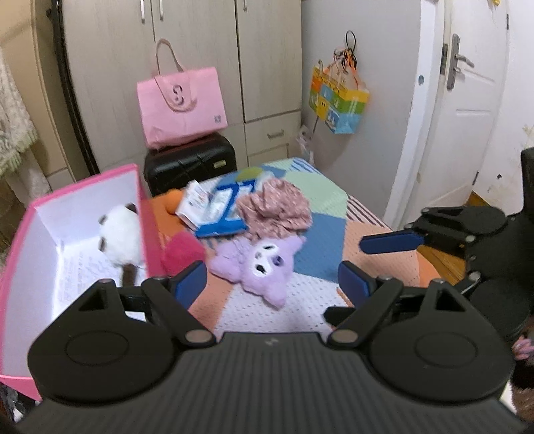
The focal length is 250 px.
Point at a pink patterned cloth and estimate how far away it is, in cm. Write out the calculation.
Position in the image: (277, 211)
Endpoints: (243, 218), (306, 199)
Apparent size = √((306 − 243)² + (218 − 199)²) = 66 px
Physical size ≈ 9.3 cm
Distance = focal length × physical size ÷ apparent size = 250 × 9.3 ÷ 66 = 35.2 cm
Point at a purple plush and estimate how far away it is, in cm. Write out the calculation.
Position in the image: (262, 267)
Endpoints: (216, 249), (292, 273)
Apparent size = √((292 − 216)² + (273 − 249)²) = 80 px
Physical size ≈ 9.8 cm
Distance = focal length × physical size ÷ apparent size = 250 × 9.8 ÷ 80 = 30.6 cm
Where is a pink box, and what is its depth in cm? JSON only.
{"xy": [62, 237], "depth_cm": 31.8}
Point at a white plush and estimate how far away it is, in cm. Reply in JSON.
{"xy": [119, 225], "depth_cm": 29.4}
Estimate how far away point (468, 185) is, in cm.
125.3
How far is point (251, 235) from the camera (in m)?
0.34
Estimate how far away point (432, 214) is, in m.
0.19
